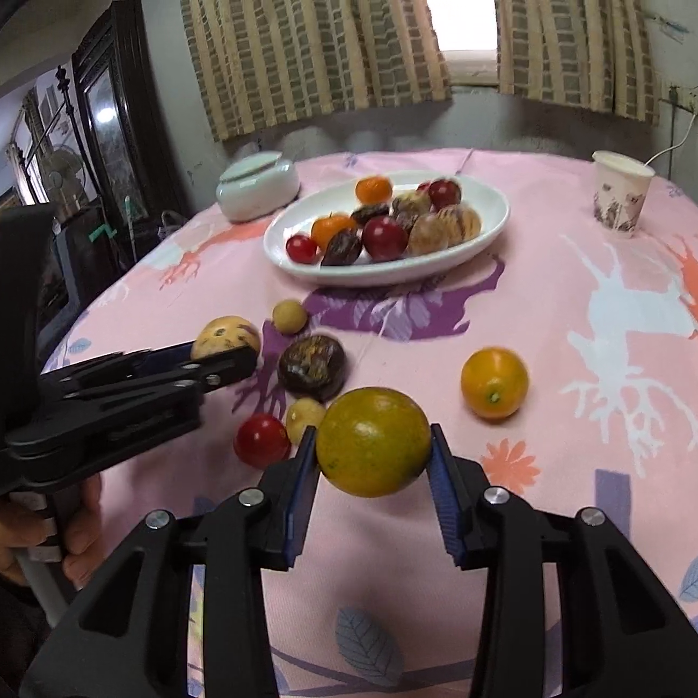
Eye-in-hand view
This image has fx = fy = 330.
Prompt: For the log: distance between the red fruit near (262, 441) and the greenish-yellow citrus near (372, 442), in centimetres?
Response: 9.5 cm.

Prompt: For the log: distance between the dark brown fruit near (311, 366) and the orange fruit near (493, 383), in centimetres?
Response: 10.3 cm.

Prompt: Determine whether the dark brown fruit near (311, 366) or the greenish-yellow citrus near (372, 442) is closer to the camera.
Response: The greenish-yellow citrus.

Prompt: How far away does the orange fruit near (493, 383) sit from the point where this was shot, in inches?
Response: 6.1 in.

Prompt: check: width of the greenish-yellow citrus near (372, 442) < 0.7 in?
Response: No.

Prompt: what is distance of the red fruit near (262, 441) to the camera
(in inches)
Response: 6.6 in.

